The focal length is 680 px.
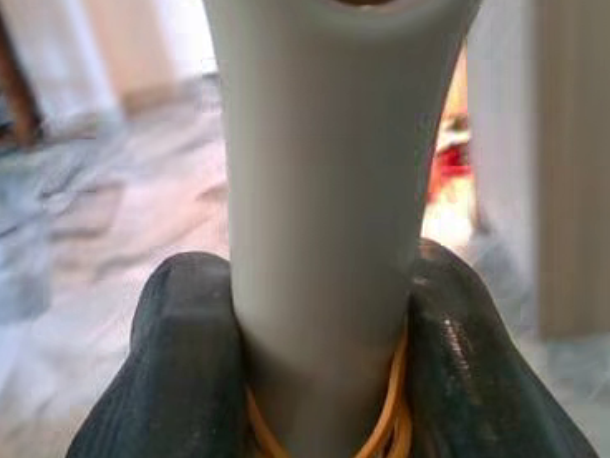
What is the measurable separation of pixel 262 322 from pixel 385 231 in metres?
0.017

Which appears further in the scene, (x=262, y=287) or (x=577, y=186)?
(x=577, y=186)

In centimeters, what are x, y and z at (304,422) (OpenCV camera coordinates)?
(0.0, 2.2, 7.7)

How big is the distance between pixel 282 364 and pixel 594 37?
96.9cm

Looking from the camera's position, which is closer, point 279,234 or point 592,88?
point 279,234

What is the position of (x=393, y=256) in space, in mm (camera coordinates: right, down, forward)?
(9, 3, 70)

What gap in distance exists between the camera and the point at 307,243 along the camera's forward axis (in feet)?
0.218

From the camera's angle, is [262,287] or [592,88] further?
[592,88]

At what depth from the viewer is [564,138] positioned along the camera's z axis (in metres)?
0.996

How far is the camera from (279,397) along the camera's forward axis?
76 mm

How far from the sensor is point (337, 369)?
7.4 cm

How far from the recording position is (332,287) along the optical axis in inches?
2.73

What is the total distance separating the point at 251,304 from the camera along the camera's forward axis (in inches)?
2.89

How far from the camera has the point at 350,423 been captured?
0.256ft

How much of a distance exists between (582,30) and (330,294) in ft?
3.150

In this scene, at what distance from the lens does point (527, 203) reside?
110.8 centimetres

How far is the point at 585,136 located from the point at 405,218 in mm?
1015
